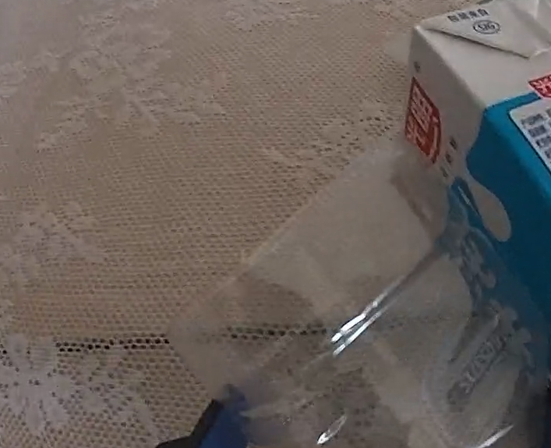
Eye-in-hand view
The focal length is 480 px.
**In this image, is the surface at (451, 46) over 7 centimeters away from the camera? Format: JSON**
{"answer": true}

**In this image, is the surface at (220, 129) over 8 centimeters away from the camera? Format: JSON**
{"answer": true}

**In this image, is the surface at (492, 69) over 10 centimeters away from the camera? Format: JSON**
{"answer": false}

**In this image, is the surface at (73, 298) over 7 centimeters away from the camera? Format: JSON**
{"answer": true}

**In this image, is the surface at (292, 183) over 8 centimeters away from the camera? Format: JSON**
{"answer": true}

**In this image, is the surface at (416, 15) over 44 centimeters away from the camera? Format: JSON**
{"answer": false}

